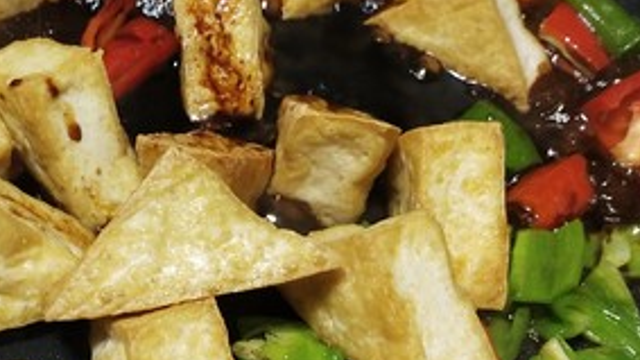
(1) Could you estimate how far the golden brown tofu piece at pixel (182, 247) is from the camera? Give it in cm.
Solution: 50.4 cm
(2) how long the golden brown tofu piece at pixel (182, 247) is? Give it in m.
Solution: 0.068 m
